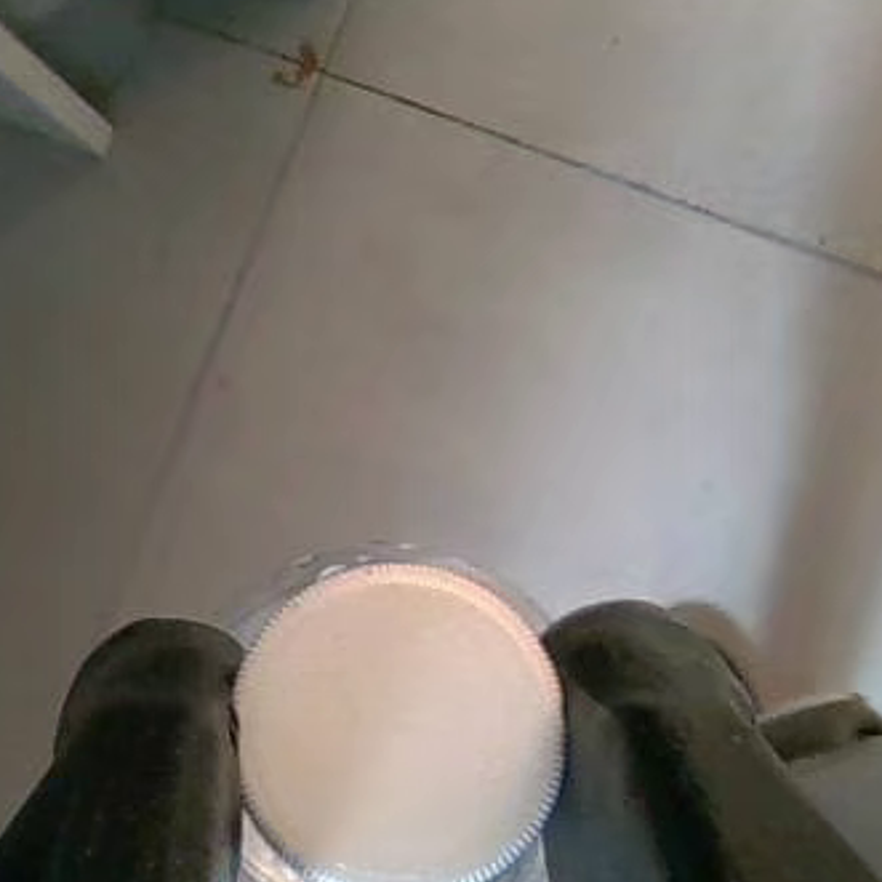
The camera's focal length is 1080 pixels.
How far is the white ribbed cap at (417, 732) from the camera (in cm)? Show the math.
True size ≈ 2.6 cm
Opposite edges: (242, 746), (560, 721)
Size in pixels = √((560 - 242)² + (746 - 721)²) = 319 px
Depth = focal length × true size / size in pixels = 1080 × 2.6 / 319 = 8.8 cm
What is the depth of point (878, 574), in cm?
57.1
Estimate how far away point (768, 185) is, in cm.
56.5
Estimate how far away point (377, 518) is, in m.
0.621
